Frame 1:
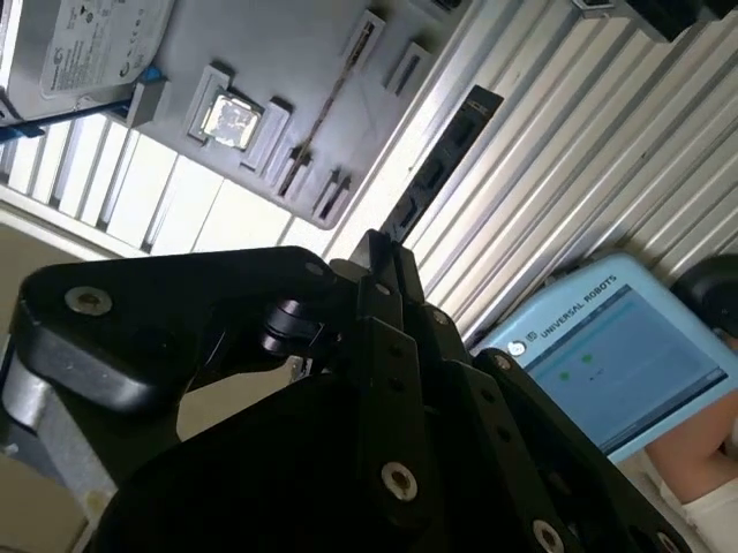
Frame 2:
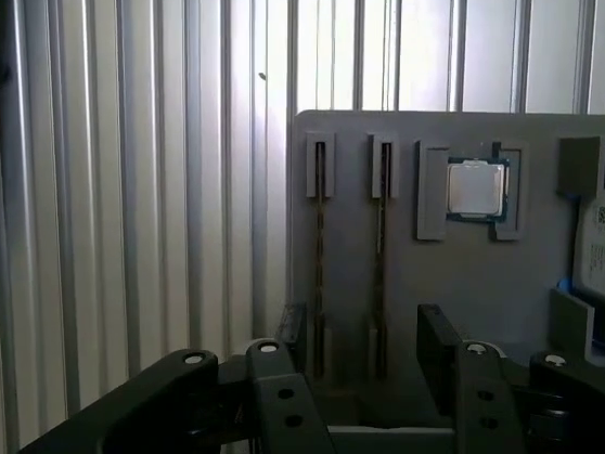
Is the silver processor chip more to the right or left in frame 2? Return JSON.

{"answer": "right"}

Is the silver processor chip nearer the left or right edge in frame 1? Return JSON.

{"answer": "left"}

